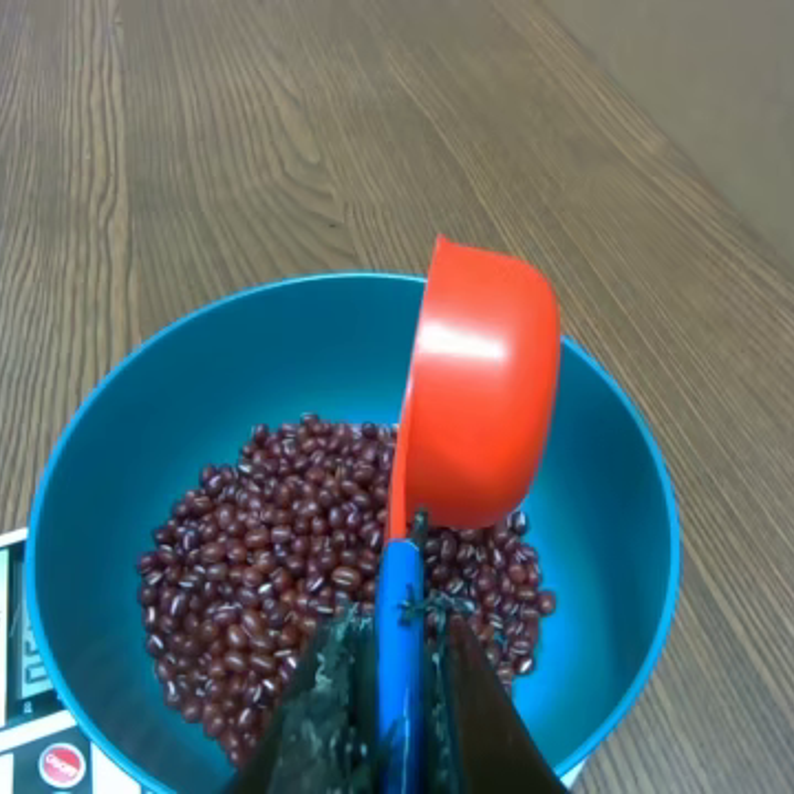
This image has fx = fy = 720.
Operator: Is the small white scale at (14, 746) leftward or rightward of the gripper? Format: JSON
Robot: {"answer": "left"}
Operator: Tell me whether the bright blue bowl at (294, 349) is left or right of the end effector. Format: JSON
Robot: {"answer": "left"}
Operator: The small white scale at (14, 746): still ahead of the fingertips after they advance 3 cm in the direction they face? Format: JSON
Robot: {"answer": true}
